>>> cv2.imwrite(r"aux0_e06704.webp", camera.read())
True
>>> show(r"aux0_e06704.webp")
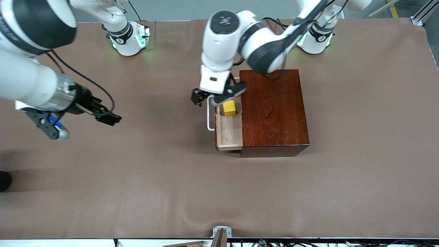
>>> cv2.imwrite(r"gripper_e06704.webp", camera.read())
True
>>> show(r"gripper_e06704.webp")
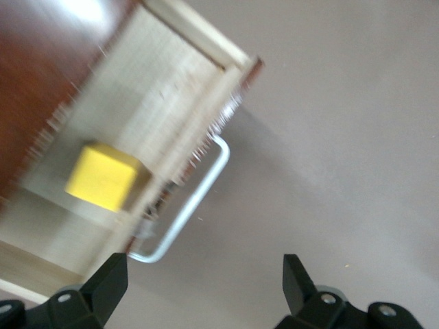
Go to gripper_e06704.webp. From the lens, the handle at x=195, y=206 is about 0.450 m away.
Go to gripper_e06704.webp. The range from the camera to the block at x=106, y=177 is 0.255 m.
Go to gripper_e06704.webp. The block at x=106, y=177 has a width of 0.055 m.
